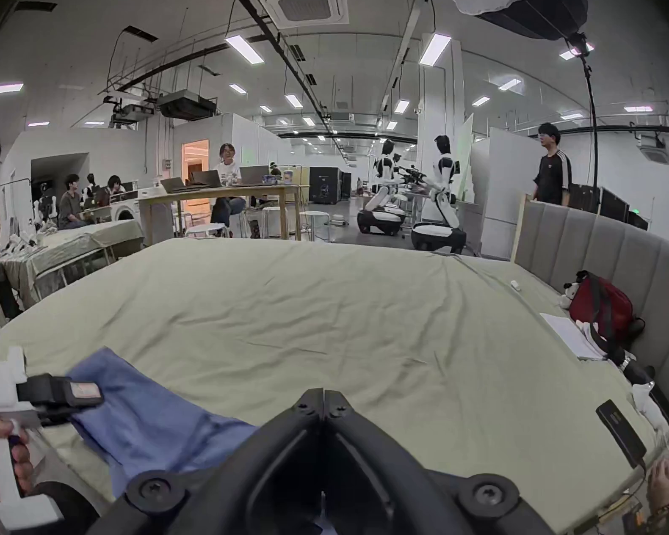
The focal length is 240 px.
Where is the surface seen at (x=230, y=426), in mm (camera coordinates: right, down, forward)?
(-128, 194, 236)

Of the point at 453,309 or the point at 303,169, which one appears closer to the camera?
the point at 453,309

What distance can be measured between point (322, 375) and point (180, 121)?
8.932m

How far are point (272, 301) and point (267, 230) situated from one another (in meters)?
2.612

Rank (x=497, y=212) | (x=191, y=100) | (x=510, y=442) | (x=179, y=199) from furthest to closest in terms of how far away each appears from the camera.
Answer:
1. (x=191, y=100)
2. (x=497, y=212)
3. (x=179, y=199)
4. (x=510, y=442)

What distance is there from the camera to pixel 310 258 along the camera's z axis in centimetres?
91.6

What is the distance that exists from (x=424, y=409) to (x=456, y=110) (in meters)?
6.602

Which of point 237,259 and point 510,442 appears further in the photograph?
point 237,259

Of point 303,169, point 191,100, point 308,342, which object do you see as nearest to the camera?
point 308,342

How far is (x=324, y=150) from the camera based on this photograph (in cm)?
789.3

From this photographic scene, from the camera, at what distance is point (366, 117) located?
25.111ft

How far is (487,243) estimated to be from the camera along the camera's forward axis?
2.818 metres

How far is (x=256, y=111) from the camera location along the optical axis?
24.272 feet

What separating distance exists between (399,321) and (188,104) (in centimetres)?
746.9

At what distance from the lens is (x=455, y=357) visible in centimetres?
39.8

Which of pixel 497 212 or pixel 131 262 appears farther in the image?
pixel 497 212

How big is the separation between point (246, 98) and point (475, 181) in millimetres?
7997

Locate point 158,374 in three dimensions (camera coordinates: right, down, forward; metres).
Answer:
(-0.292, 0.172, 0.301)

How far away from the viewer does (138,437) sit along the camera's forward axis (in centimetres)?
18.4

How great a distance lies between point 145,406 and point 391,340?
17.36 inches

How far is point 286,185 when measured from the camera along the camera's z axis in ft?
6.250

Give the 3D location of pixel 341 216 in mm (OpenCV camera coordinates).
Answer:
(135, -1027, 4828)

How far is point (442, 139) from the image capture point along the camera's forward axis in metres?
2.615
